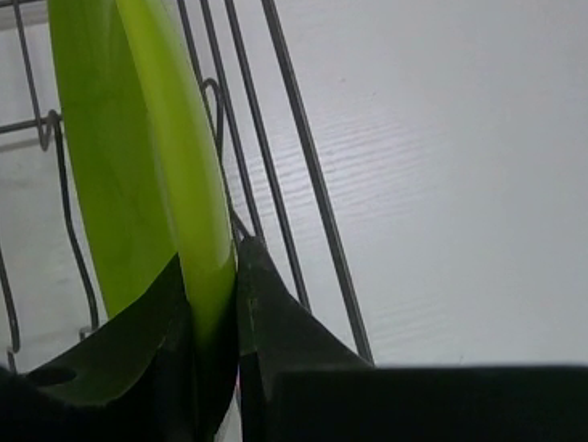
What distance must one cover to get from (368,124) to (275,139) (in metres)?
0.050

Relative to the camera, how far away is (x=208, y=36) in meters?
0.319

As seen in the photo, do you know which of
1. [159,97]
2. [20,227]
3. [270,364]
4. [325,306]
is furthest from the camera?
[325,306]

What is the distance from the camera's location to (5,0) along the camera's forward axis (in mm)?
296

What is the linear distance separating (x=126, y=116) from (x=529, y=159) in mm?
237

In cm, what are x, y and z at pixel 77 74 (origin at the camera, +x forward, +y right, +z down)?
(20.6, -7.3, -4.9)

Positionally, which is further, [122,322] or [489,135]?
[489,135]

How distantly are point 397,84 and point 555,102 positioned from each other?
0.090 m

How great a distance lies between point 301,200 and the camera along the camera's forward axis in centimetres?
32.1

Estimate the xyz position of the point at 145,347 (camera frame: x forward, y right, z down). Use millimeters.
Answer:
(84, -20, 17)

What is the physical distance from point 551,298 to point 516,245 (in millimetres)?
33

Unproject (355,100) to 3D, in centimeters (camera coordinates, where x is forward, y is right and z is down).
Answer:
(33.3, 3.2, -6.4)

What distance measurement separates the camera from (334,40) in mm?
334

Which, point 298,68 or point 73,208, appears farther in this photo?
point 298,68

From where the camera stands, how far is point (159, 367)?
0.077m

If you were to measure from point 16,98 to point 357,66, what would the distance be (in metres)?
0.175

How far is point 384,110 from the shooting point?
33.6cm

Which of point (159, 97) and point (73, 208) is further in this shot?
point (73, 208)

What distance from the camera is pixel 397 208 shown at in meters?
0.331

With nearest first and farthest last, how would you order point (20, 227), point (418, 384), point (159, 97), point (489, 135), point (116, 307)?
1. point (418, 384)
2. point (159, 97)
3. point (116, 307)
4. point (20, 227)
5. point (489, 135)

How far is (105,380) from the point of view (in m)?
0.072

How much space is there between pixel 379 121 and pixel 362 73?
27 millimetres

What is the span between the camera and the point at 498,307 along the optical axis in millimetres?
337
